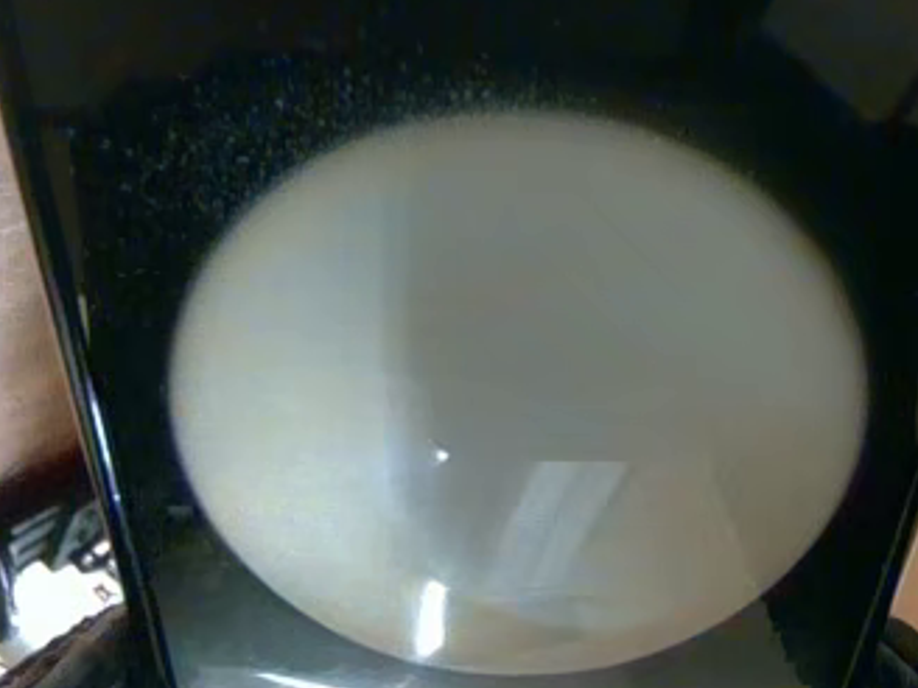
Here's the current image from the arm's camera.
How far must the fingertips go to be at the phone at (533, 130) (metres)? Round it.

around 0.06 metres

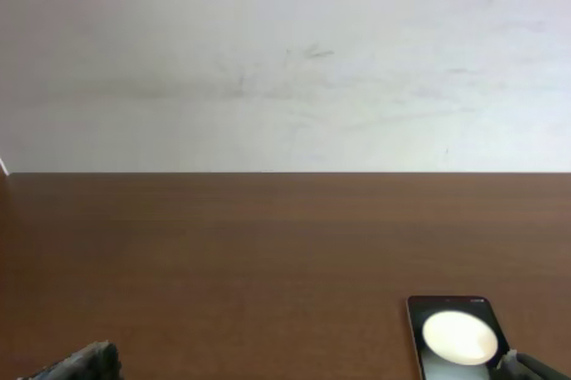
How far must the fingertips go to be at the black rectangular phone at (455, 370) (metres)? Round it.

around 0.24 metres

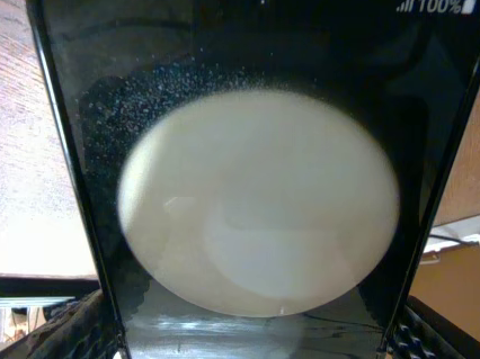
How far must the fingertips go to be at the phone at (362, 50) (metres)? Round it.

around 0.07 metres

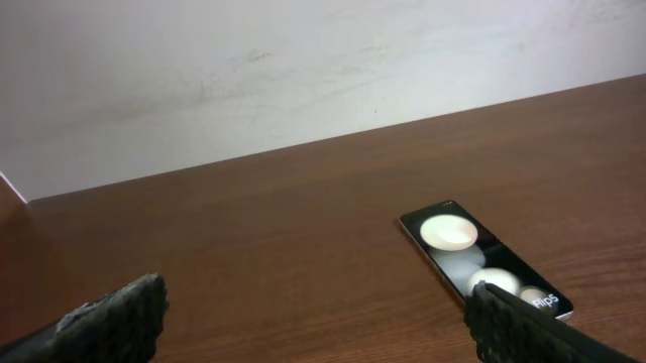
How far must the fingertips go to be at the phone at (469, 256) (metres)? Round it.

around 0.26 metres

